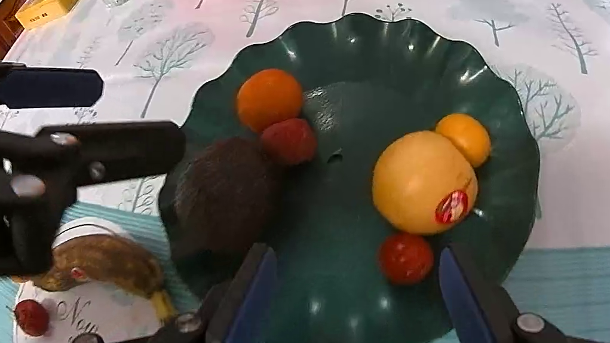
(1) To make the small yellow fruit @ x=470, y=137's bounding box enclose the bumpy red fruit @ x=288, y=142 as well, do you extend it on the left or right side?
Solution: Left.
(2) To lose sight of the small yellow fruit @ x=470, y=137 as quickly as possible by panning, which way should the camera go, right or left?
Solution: Left.
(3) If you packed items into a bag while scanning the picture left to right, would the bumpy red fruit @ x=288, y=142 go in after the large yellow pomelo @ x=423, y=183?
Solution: No.
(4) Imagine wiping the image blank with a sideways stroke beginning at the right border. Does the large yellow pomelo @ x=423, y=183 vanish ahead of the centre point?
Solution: Yes.
